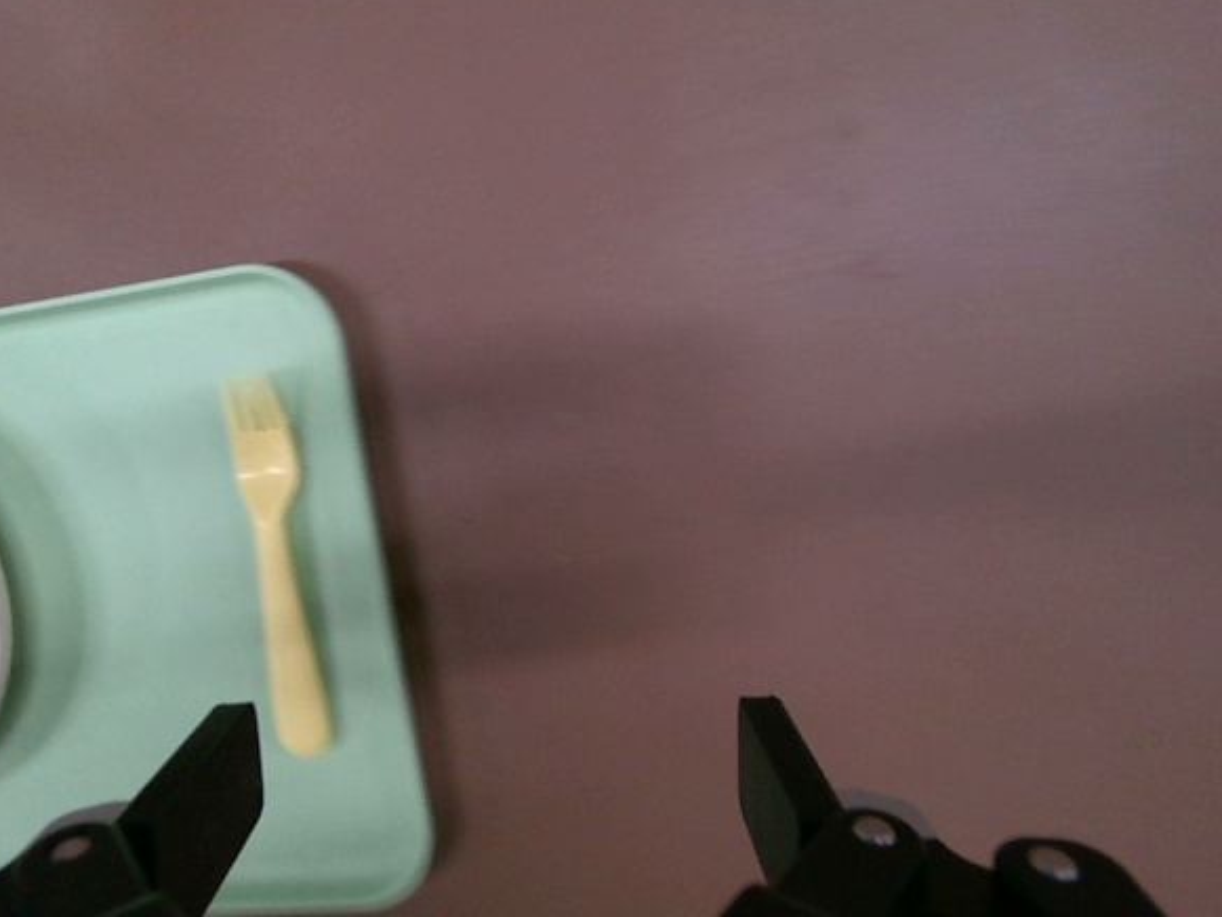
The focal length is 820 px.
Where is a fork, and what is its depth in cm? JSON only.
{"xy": [257, 423], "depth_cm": 31.6}
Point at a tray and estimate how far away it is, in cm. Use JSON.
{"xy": [70, 411], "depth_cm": 33.0}
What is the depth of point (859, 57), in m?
0.271
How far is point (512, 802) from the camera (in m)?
0.329
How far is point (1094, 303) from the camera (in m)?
0.271
